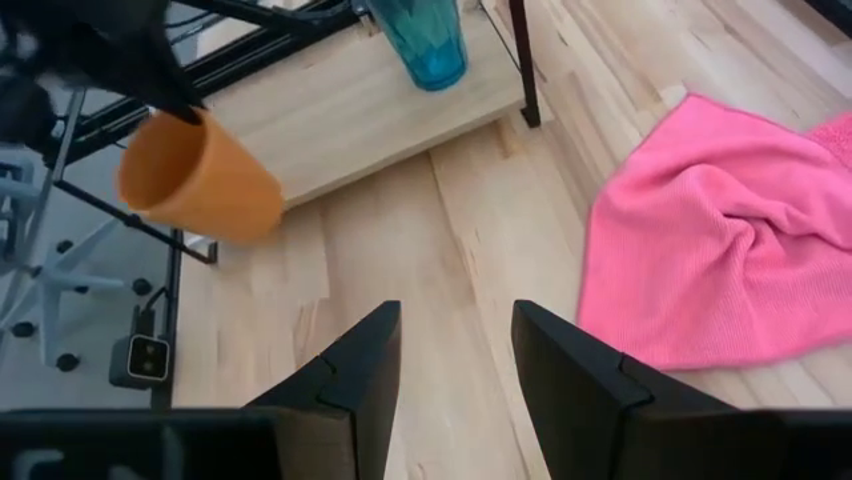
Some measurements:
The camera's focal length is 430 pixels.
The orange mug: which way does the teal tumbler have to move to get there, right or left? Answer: left
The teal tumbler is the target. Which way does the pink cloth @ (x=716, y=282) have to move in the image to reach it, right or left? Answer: left
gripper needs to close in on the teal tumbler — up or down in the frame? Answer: up
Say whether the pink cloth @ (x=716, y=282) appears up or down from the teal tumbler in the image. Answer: down
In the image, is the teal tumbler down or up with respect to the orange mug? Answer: up
